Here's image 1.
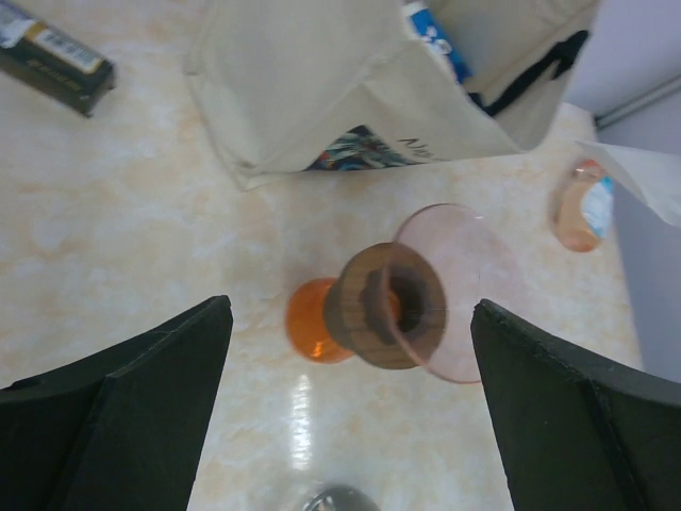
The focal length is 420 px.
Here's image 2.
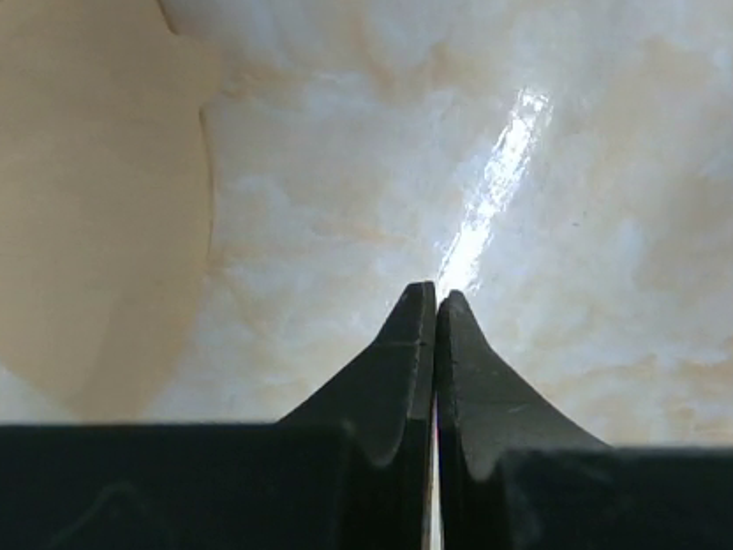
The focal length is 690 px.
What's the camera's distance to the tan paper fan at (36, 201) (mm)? Around 200 millimeters.
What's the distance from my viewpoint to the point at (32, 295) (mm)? Around 213 millimeters.
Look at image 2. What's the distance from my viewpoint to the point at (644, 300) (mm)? Around 250 millimeters.
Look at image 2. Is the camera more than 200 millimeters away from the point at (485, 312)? Yes.
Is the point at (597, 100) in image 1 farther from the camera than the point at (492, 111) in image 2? Yes.
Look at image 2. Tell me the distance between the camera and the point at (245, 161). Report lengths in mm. Around 204 millimeters.
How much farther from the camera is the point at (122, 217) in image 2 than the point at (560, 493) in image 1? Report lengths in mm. 121 millimeters.
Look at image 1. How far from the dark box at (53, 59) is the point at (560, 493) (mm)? Around 443 millimeters.
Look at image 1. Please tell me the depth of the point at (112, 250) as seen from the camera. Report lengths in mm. Around 369 millimeters.
